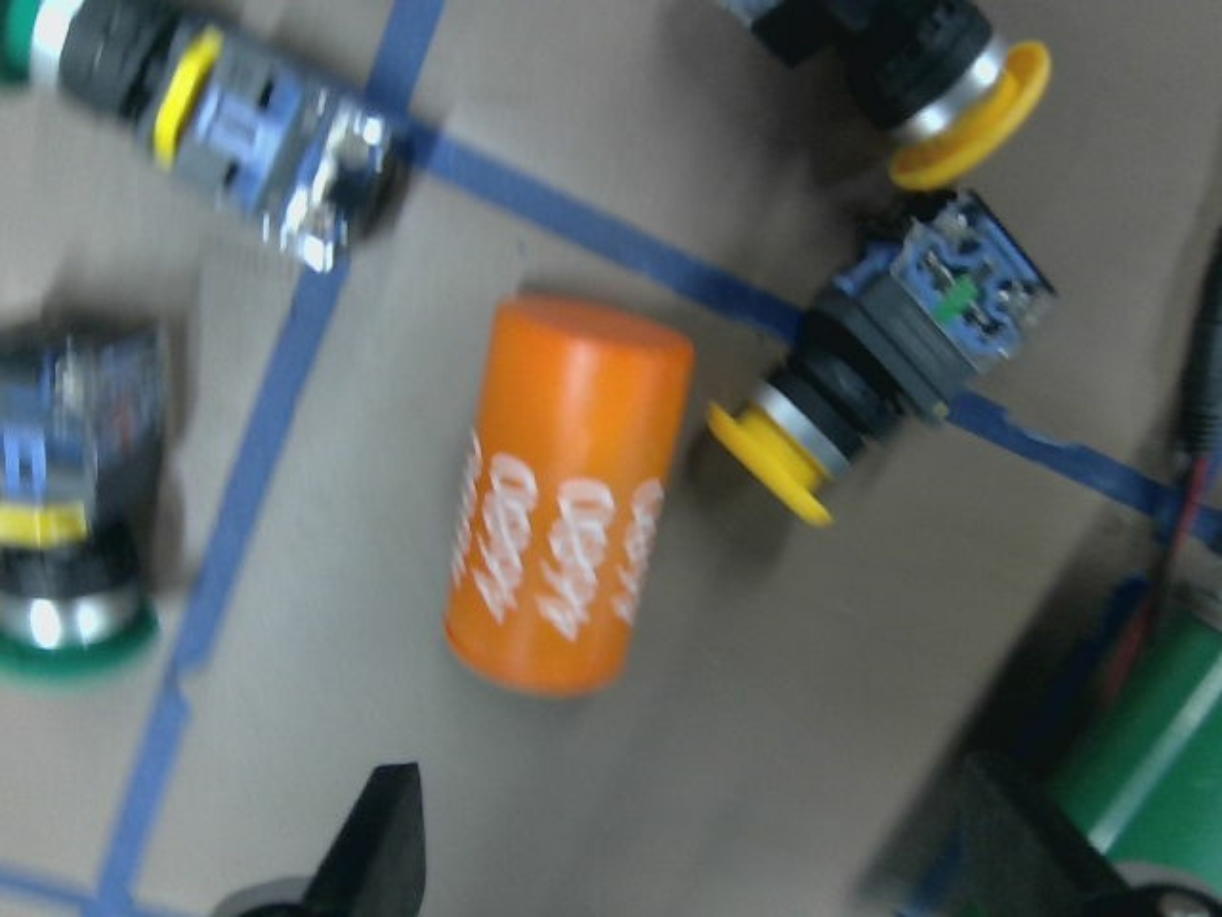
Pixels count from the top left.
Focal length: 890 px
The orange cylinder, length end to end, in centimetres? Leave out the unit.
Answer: 9.1
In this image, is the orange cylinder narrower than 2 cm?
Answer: no
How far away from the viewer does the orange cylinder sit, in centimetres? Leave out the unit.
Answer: 18.3
